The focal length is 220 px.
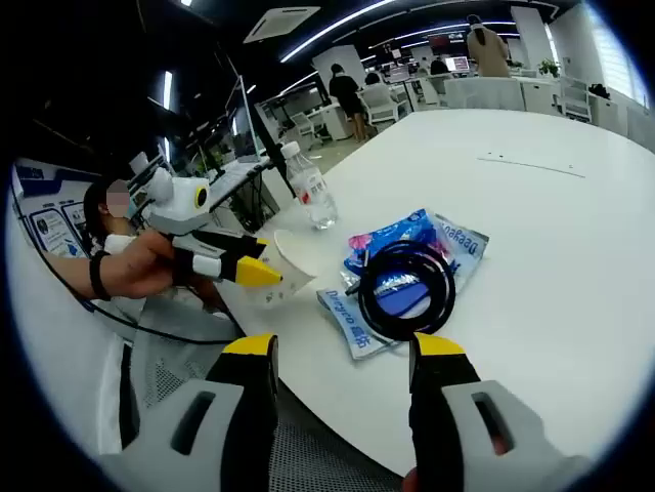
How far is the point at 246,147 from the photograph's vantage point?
569 mm

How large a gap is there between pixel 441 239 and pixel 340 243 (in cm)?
18.2

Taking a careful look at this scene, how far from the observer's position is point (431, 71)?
191.1 centimetres

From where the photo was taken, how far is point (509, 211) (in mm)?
266

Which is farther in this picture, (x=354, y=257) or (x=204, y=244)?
(x=354, y=257)

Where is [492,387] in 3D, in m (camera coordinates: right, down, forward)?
(0.049, 0.046, 0.042)

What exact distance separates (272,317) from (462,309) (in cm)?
26.3

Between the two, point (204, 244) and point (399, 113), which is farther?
point (399, 113)

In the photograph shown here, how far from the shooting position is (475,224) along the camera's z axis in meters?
0.280

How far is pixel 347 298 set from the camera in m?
0.264

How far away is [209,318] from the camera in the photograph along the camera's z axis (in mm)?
303

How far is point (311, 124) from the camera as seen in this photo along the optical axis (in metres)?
4.145

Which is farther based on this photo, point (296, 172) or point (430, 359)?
point (296, 172)

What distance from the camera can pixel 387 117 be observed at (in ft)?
8.332

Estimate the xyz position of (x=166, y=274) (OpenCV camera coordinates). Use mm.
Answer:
(-218, 44, 210)

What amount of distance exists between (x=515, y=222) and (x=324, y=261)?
31.8cm

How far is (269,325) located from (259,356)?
0.786ft

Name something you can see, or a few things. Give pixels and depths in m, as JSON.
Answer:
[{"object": "cup", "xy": [291, 271], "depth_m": 0.223}]
